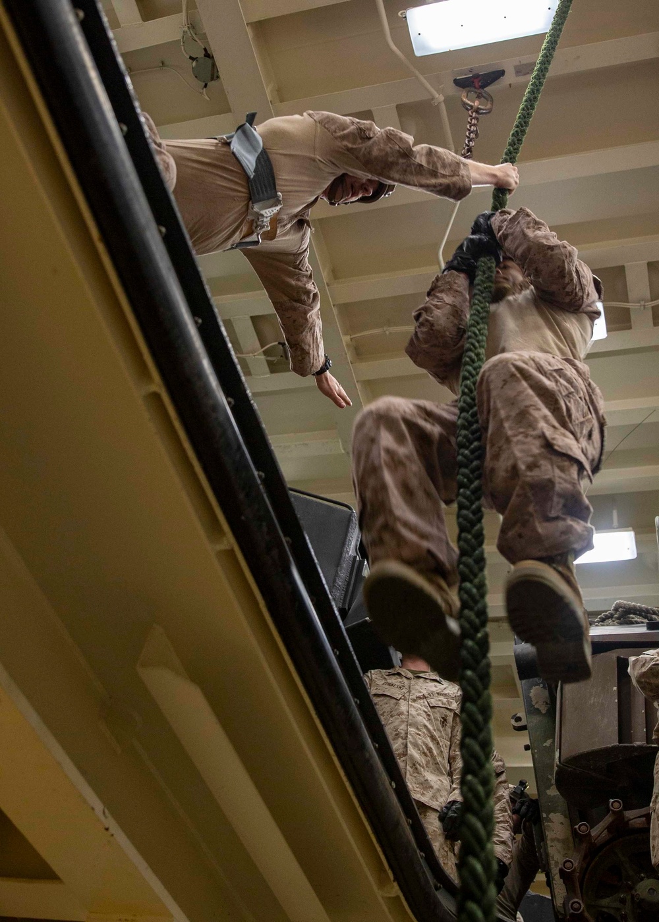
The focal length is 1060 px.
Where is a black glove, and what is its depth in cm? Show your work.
Location: (474, 251)
Opposite edges: (455, 271), (493, 212)
Size in pixels = √((493 − 455)² + (271 − 212)²) = 70 px
True size ≈ 18.8 cm
Distance from the camera = focal length × true size / size in pixels = 1060 × 18.8 / 70 = 284.7 cm
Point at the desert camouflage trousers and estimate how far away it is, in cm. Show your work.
Location: (515, 465)
Opposite edges: (358, 507), (603, 422)
Size in pixels = √((603 − 358)² + (507 − 422)²) = 259 px
True size ≈ 57.5 cm
Distance from the camera = focal length × true size / size in pixels = 1060 × 57.5 / 259 = 235.3 cm
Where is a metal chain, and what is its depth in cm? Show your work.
Location: (474, 115)
Opposite edges: (467, 159), (477, 76)
Size in pixels = √((477 − 467)² + (159 − 76)²) = 84 px
True size ≈ 31.3 cm
Distance from the camera = focal length × true size / size in pixels = 1060 × 31.3 / 84 = 395.0 cm
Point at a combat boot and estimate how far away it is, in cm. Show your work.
Location: (551, 616)
Opposite edges: (532, 560), (573, 681)
Size in pixels = √((573 − 532)² + (681 − 560)²) = 128 px
True size ≈ 26.0 cm
Distance from the camera = focal length × true size / size in pixels = 1060 × 26.0 / 128 = 215.3 cm
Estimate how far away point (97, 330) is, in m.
1.963
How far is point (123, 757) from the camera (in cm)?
224.3
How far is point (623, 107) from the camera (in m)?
4.190
